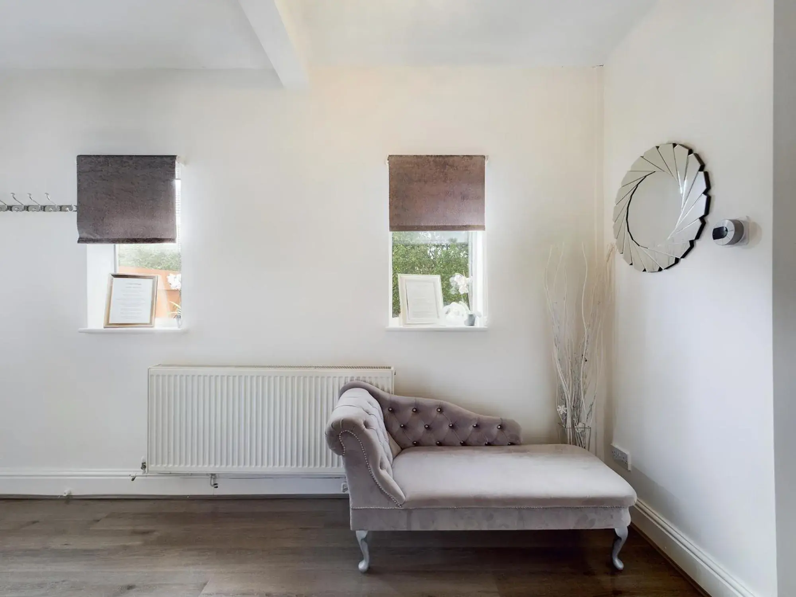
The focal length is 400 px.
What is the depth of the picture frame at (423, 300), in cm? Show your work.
Opposite edges: (421, 274), (421, 326)
Actual size ≈ 33.0 cm
Apparent size = 326 - 274 = 52 px
Distance = focal length · actual size / apparent size = 400 · 33.0 / 52 = 253.8 cm
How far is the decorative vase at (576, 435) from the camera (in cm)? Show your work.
Opposite edges: (558, 436), (590, 436)
Actual size ≈ 19.1 cm
Apparent size = 590 - 558 = 32 px
Distance = focal length · actual size / apparent size = 400 · 19.1 / 32 = 238.8 cm
